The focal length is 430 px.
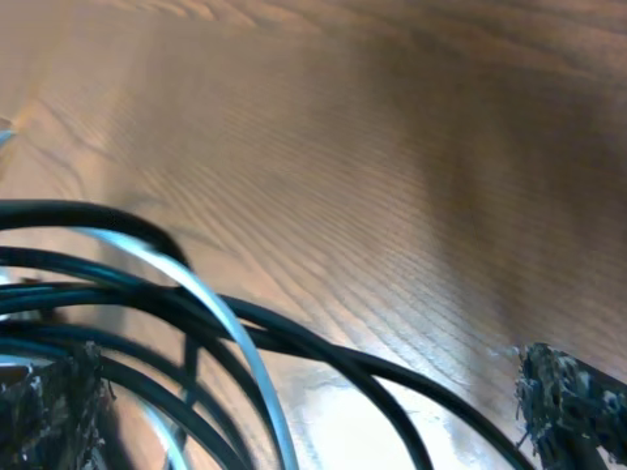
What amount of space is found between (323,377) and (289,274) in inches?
2.81

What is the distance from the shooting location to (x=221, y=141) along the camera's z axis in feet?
1.217

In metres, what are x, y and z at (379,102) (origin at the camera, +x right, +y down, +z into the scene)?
(0.042, -0.085, 0.272)

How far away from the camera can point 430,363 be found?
21.8 cm

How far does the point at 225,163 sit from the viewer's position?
36.0 centimetres

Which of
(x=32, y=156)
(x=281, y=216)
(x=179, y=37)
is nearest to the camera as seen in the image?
(x=281, y=216)

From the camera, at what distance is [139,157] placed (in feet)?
1.508

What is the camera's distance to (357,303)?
251 mm

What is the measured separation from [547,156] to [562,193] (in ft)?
0.066

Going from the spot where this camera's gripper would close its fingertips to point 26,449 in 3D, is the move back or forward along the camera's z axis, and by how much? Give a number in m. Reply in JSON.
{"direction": "back", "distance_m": 0.024}

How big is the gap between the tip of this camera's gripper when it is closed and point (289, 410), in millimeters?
186

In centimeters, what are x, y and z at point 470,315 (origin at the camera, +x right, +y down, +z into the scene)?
(7.7, 3.9, 21.0)

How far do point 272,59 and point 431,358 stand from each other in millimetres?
265

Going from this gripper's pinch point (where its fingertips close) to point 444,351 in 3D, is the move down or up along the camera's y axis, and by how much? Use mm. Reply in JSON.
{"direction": "down", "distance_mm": 24}

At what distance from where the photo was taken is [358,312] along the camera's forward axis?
0.818ft

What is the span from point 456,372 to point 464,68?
0.165 metres

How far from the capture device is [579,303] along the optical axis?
0.604ft

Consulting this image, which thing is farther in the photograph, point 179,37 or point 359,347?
point 179,37

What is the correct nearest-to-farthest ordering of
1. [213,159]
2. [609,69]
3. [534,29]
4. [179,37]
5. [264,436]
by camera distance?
1. [609,69]
2. [534,29]
3. [264,436]
4. [213,159]
5. [179,37]

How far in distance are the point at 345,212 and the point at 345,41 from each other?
12.9 cm

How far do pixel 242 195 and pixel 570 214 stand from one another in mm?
226

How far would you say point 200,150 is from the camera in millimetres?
389

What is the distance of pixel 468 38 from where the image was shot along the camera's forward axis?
0.243 meters

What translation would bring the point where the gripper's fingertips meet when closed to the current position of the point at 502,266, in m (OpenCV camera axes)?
(0.094, -0.019, 0.111)

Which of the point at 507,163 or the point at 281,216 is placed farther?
the point at 281,216

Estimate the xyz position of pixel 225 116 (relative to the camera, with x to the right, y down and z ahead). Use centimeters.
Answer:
(-7.9, -10.5, 37.4)

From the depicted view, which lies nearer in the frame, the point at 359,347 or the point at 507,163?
the point at 507,163
